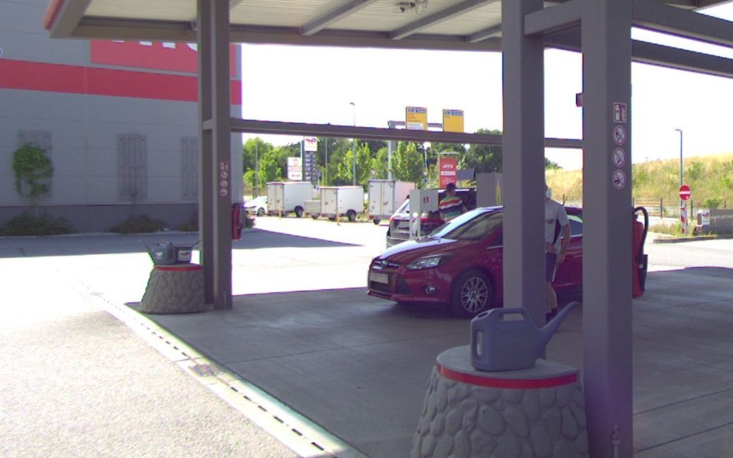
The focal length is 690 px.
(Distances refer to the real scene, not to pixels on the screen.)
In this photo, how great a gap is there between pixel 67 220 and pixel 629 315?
76.9 ft

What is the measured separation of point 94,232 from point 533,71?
85.6 feet

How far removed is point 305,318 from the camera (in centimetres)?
897

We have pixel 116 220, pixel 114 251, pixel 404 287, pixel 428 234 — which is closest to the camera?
pixel 404 287

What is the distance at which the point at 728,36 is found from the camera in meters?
4.09

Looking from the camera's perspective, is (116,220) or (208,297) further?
(116,220)

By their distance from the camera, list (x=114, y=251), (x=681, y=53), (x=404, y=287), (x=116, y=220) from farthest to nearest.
(x=116, y=220) > (x=114, y=251) > (x=404, y=287) > (x=681, y=53)

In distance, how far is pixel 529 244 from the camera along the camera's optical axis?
13.6 feet

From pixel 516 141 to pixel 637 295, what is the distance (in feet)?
25.0

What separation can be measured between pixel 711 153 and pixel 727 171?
6242 millimetres

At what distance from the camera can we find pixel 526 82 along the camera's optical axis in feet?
13.5

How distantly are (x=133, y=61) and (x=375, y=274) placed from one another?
72.8ft

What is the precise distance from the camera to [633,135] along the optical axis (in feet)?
11.7

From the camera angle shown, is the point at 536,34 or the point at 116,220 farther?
the point at 116,220

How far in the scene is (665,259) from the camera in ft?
57.2

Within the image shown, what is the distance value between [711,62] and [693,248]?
57.8 feet

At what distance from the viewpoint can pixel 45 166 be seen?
26932mm

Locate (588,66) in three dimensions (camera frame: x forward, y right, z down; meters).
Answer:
(3.59, 1.21, -0.84)

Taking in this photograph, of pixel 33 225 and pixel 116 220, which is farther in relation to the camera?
pixel 116 220

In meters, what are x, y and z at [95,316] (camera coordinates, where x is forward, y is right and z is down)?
(9.35, -3.39, 1.06)

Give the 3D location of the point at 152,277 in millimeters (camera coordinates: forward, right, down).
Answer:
(9676, -2792, 613)

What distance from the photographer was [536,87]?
4.13m

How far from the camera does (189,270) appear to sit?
9.56 m
